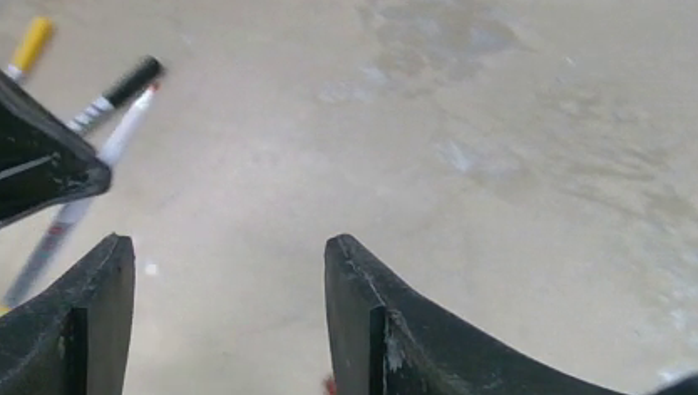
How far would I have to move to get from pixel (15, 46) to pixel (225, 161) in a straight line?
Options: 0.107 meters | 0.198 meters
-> 0.198 meters
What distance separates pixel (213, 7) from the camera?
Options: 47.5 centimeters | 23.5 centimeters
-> 47.5 centimeters
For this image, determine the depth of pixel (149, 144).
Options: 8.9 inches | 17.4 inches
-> 17.4 inches
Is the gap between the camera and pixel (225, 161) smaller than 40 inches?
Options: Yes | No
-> Yes
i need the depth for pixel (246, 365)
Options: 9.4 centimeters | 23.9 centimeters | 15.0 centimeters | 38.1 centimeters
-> 38.1 centimeters
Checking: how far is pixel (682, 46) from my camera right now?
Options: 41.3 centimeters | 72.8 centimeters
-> 41.3 centimeters
